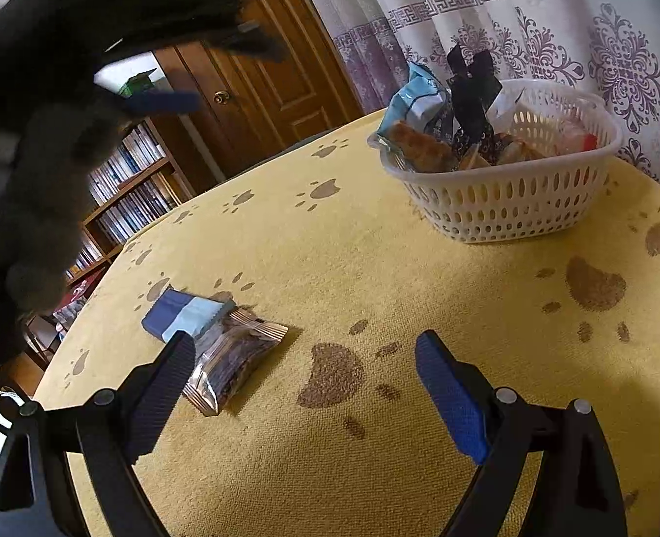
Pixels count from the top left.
### How far from the camera would you say the point at (322, 338) is?
Seen from the camera, the point at (322, 338) lies at a depth of 7.5 inches.

### Estimate how far from the lens the point at (227, 162) is.
Looking through the camera, the point at (227, 162) is about 55.8 inches away.

### What's the depth to the point at (512, 58)?
The point at (512, 58) is at a depth of 12.7 inches.

### how much further back is the point at (364, 46) compared to the point at (312, 341)
In this image, the point at (364, 46) is behind the point at (312, 341) by roughly 23.7 inches.

### how far away is the point at (277, 12) from the camera in this shot
Measured from the camera, the point at (277, 12) is 38.1 inches away.

